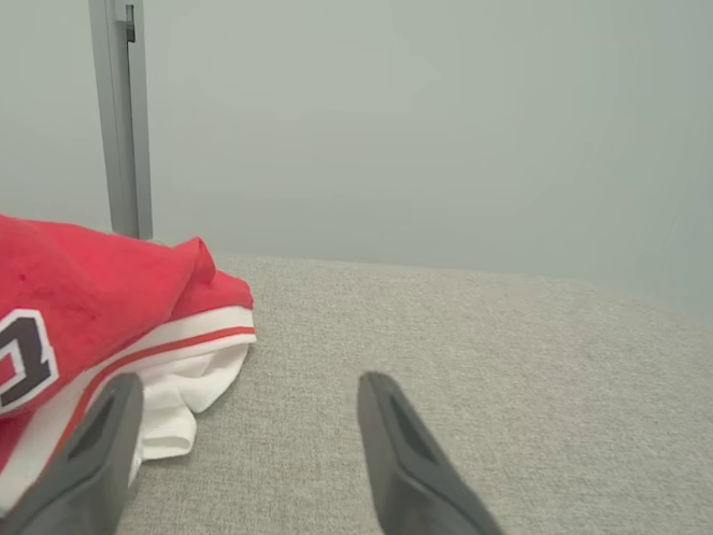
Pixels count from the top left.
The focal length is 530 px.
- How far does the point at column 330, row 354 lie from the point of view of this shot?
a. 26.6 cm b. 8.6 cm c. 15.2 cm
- a
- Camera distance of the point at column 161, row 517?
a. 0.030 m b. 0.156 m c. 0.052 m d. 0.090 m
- b
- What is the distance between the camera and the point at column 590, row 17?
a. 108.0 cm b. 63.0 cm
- b
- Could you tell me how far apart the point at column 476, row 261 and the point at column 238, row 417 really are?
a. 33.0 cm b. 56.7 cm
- b
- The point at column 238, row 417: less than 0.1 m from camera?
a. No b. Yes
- a
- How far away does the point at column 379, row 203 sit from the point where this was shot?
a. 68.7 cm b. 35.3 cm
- a
